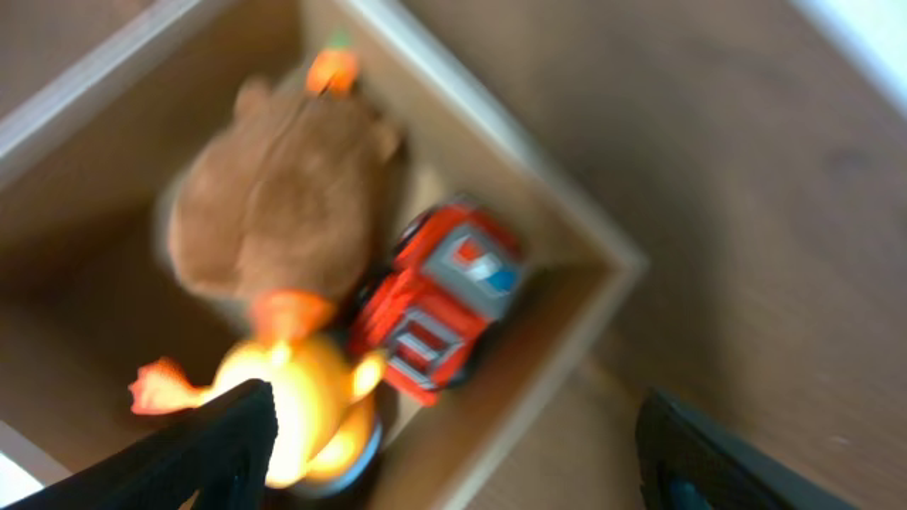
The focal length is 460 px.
the red toy truck depth value (m) ... 0.213
the red toy truck width, estimated (m) ... 0.054
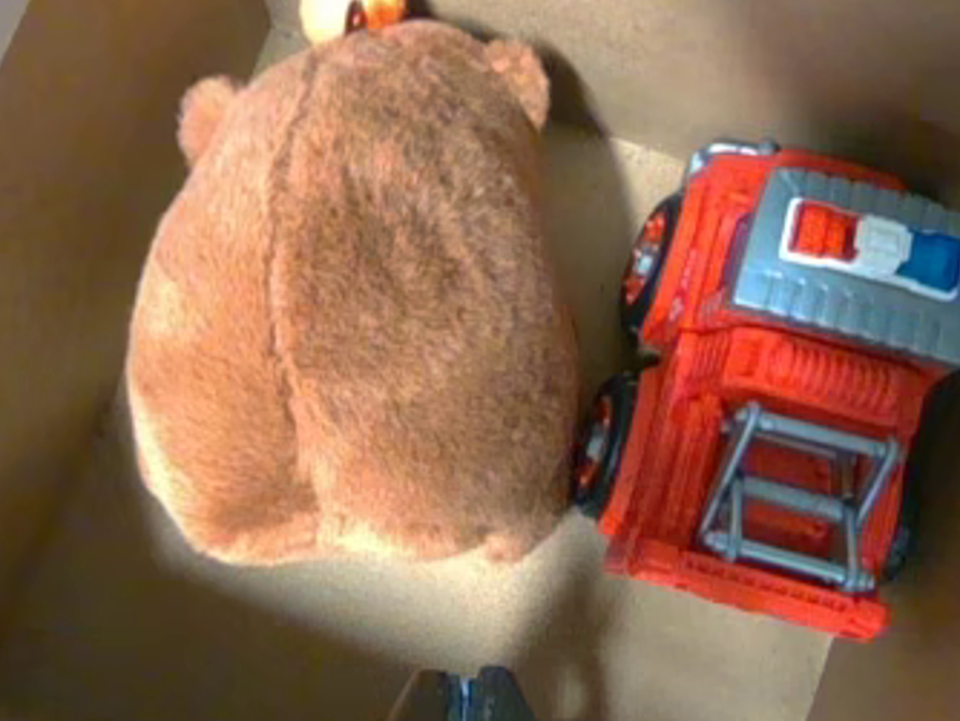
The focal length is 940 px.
the brown plush toy depth value (m) ... 0.136
